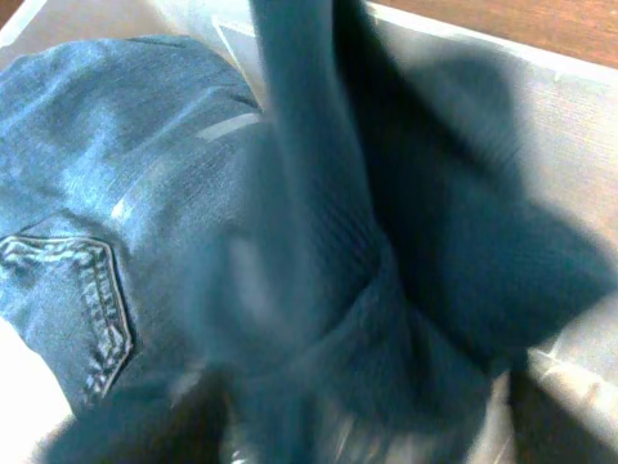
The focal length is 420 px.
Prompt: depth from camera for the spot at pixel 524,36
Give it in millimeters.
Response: Approx. 307 mm.

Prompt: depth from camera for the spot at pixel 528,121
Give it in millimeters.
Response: Approx. 172 mm.

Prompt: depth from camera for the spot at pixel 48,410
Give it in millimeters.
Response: Approx. 343 mm.

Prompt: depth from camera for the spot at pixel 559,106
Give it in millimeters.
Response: Approx. 156 mm.

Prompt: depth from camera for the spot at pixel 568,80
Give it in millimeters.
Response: Approx. 145 mm.

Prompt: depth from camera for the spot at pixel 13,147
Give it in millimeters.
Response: Approx. 261 mm.

